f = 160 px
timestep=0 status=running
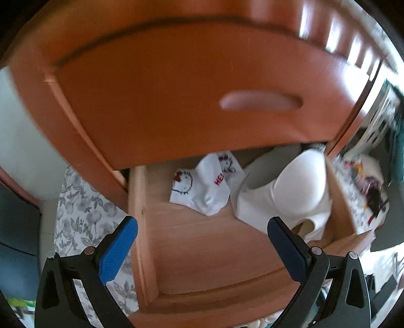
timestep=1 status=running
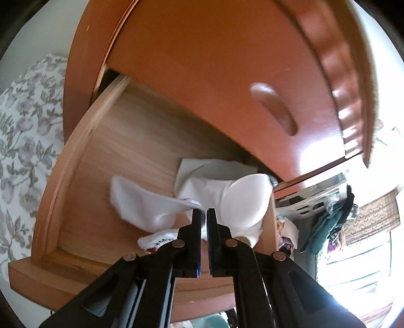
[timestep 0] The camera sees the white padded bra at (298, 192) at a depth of 19.0 cm.
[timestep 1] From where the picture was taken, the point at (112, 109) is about 19.7 cm away.
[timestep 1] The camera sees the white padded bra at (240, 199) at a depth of 21.9 cm.
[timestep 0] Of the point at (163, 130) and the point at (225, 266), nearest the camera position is the point at (163, 130).
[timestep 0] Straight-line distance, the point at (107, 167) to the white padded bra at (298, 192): 25.6 cm.
